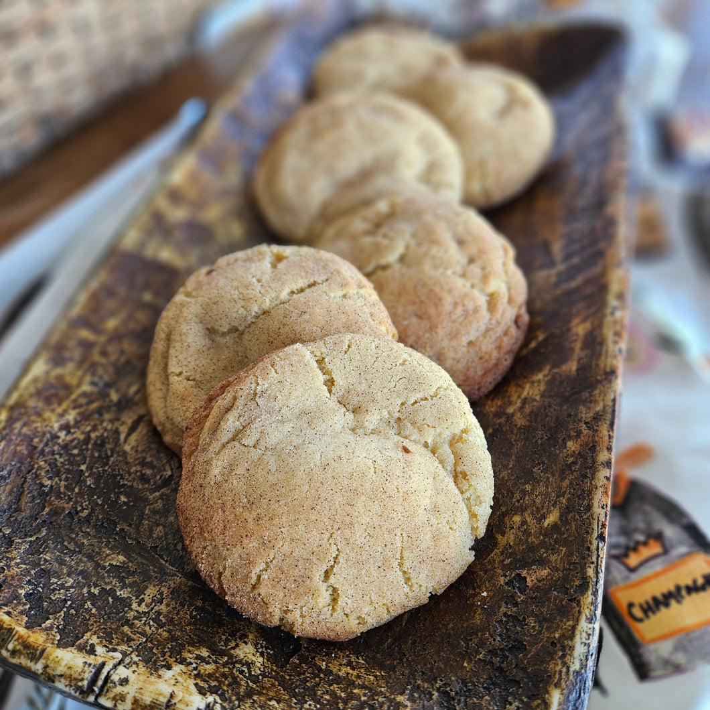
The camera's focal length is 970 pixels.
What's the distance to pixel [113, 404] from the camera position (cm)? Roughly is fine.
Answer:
28 centimeters.
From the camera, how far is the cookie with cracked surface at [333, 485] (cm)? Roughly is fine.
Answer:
24 centimeters.
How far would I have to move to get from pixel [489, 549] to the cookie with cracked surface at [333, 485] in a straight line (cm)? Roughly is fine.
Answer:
5 centimeters.
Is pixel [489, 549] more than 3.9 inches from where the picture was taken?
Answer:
Yes.
